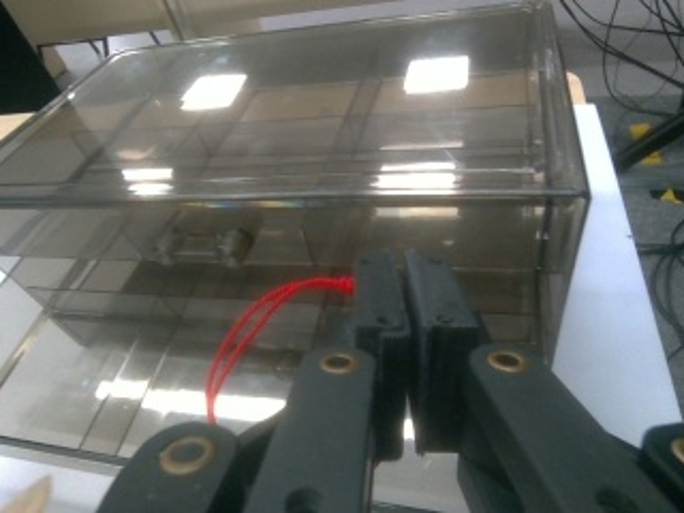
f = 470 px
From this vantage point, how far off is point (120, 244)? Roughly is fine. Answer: 7 inches
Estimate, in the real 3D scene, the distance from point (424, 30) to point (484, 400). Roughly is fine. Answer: 8 inches
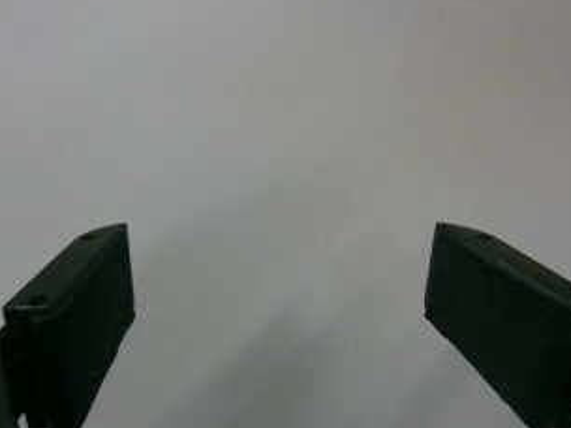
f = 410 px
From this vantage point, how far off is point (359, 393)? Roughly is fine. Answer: 5 inches
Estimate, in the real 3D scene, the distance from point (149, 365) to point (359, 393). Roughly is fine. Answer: 3 inches
